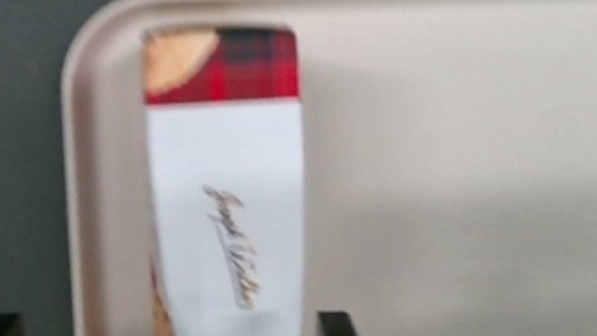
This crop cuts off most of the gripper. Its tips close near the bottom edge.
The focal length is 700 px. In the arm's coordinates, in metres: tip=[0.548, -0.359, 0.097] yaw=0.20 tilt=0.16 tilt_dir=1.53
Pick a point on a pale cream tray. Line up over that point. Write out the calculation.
Pale cream tray: pixel (536, 203)
Spot straight below the gripper: (162, 329)
Offset right in the image: about 0.129 m
Offset up in the image: about 0.016 m
Image right, in the arm's axes = (cos(yaw), sin(yaw)) = (cos(0.20), sin(0.20)) = (0.980, 0.199)
Image up, in the arm's axes = (-sin(yaw), cos(yaw)) = (-0.199, 0.980)
Move = offset right * image right + offset up * image up = 0.129 * (0.980, 0.199) + 0.016 * (-0.199, 0.980) = (0.123, 0.041) m
Target = tip + move = (0.548, -0.359) + (0.123, 0.041) = (0.671, -0.318) m
Distance to move = sqrt(0.123^2 + 0.041^2) = 0.130 m
Lined up before the move (within 0.02 m)? 0.130 >= 0.02, so no
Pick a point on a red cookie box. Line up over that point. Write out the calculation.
Red cookie box: pixel (225, 203)
Spot straight below the gripper: (162, 329)
Offset right in the image: about 0.015 m
Offset up in the image: about 0.030 m
Image right, in the arm's axes = (cos(yaw), sin(yaw)) = (cos(0.20), sin(0.20)) = (0.980, 0.199)
Image up, in the arm's axes = (-sin(yaw), cos(yaw)) = (-0.199, 0.980)
Move = offset right * image right + offset up * image up = 0.015 * (0.980, 0.199) + 0.030 * (-0.199, 0.980) = (0.009, 0.032) m
Target = tip + move = (0.548, -0.359) + (0.009, 0.032) = (0.557, -0.327) m
Distance to move = sqrt(0.009^2 + 0.032^2) = 0.033 m
Lined up before the move (within 0.02 m)? 0.033 >= 0.02, so no
